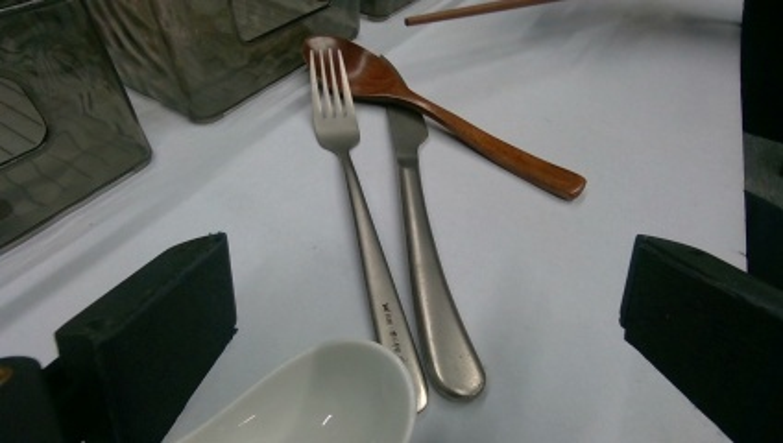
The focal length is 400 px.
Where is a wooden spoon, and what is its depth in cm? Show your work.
Location: (375, 82)
Opposite edges: (303, 44), (584, 185)
Span in pixels = √((584 − 303)² + (185 − 44)²) = 314 px
True span ≈ 17.9 cm
Distance = focal length × true span / span in pixels = 400 × 17.9 / 314 = 22.8 cm
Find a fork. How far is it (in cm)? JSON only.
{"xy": [335, 124], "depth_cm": 21.9}
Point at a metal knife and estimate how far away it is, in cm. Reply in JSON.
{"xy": [453, 364], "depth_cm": 13.6}
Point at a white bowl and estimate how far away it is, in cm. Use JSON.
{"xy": [338, 395], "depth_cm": 11.9}
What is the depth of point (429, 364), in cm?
13.6
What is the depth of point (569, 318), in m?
0.16
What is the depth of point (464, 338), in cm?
14.3
